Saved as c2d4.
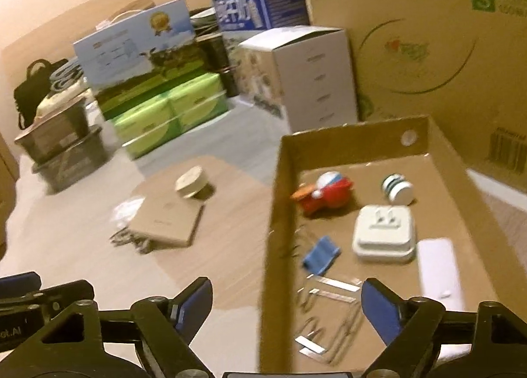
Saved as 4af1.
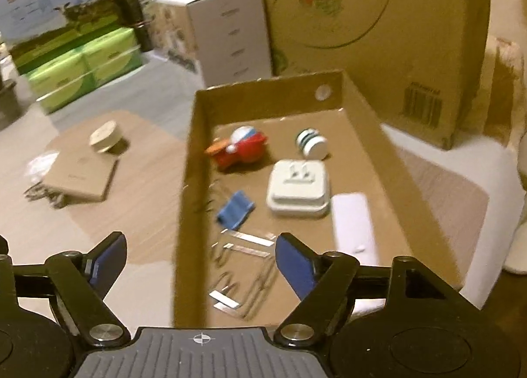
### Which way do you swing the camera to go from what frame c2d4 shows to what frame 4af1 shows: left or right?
right

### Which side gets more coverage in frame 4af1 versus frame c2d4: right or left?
right

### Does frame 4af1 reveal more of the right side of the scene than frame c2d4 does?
yes

